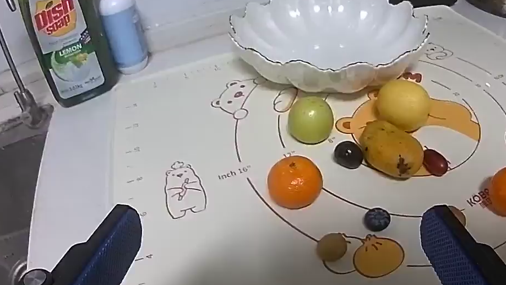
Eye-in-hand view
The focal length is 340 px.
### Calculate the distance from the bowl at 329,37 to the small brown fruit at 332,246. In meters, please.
roughly 0.384 meters

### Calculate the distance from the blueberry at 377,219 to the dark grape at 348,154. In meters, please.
roughly 0.075 meters

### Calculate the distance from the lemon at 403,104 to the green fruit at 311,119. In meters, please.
roughly 0.099 meters

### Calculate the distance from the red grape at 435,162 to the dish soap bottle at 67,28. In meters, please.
roughly 0.487 meters

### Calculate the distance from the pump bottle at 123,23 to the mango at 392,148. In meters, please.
roughly 0.421 meters

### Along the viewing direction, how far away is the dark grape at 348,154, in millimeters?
roughly 316 millimeters

